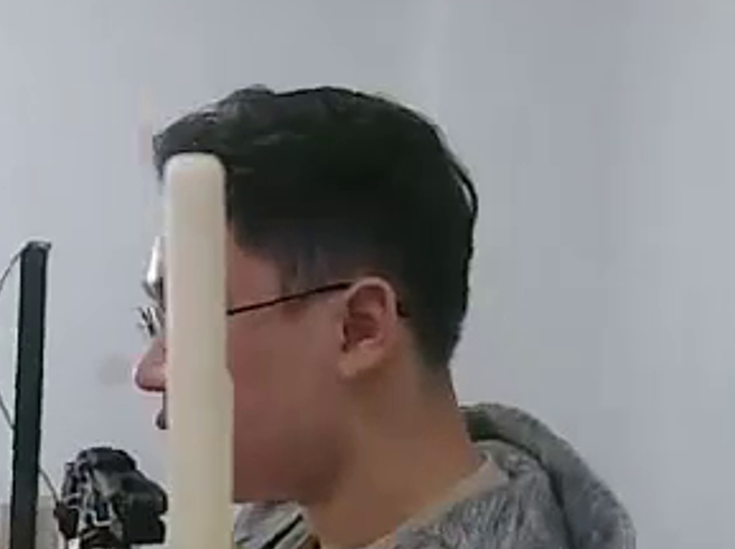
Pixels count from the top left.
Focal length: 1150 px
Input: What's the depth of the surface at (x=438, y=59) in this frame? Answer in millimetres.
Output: 1944
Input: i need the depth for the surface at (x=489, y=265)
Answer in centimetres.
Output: 190.2
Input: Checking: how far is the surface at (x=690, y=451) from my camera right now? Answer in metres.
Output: 1.521
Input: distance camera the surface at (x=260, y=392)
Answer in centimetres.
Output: 60.0
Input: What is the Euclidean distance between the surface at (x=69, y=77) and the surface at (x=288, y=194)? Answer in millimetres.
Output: 1443
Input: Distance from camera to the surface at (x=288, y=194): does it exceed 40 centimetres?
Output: Yes
